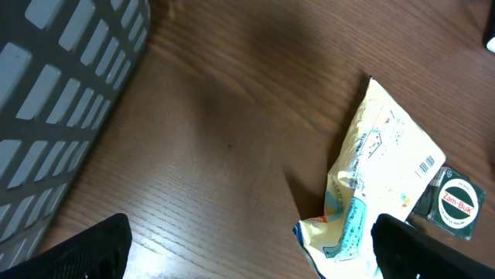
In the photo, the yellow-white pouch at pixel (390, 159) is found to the right of the gripper.
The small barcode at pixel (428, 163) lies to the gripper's right.
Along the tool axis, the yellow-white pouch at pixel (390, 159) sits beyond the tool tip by 5.7 inches.
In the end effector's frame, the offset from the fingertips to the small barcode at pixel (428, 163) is 7.5 inches to the right, 2.6 inches down and 6.2 inches forward.
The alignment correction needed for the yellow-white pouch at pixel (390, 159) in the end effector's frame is 5.6 inches to the right and 2.2 inches down.
